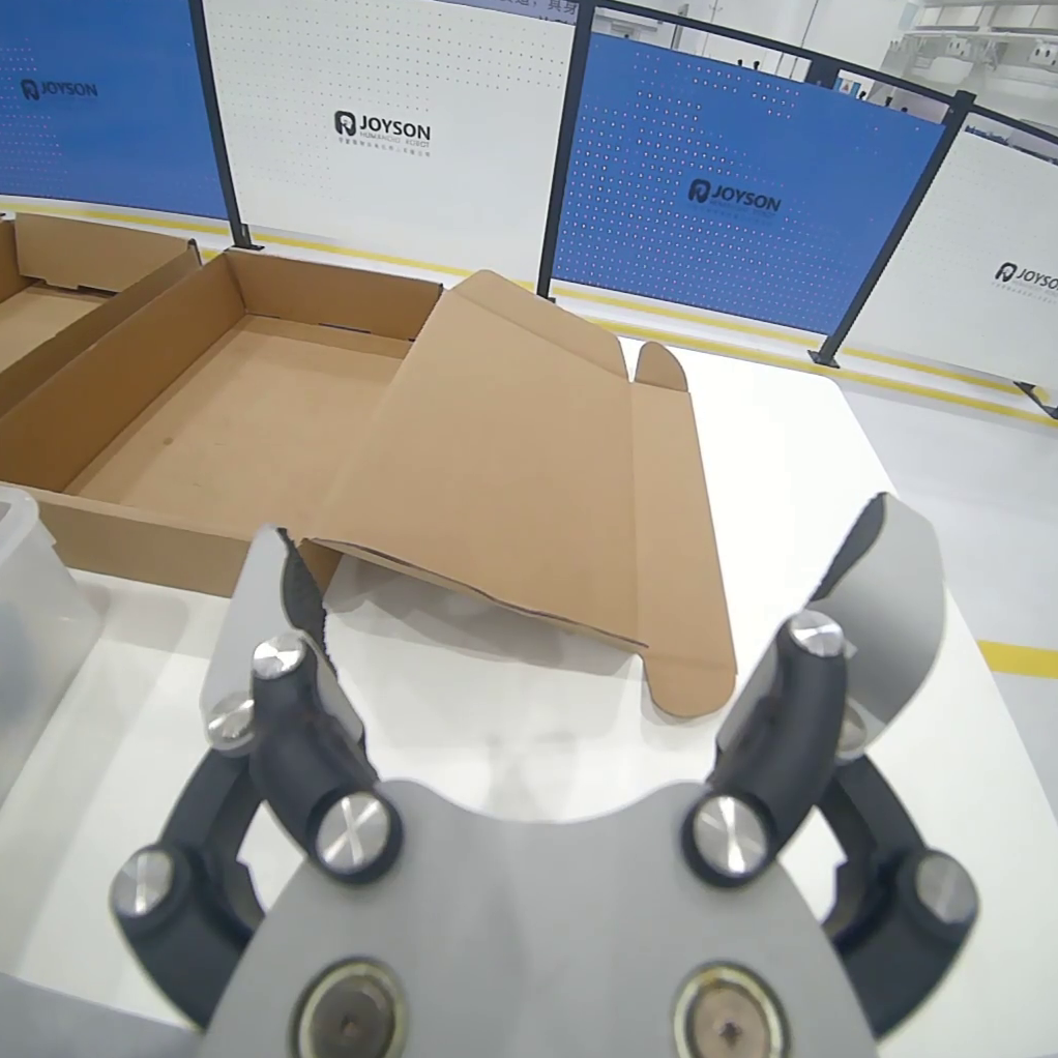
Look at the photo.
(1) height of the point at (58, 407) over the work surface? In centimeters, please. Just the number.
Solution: 4.8
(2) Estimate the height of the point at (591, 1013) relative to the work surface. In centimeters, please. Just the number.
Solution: 21.6
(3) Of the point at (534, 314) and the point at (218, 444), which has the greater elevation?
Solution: point at (534, 314)
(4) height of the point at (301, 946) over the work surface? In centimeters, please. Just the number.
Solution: 21.1
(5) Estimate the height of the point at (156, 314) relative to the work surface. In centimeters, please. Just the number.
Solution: 5.6
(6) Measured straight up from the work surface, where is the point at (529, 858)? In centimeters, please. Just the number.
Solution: 21.3
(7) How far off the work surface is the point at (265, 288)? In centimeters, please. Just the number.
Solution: 3.5
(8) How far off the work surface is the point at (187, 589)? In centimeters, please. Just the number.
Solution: 0.0
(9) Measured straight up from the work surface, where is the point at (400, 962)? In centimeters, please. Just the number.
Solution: 21.2
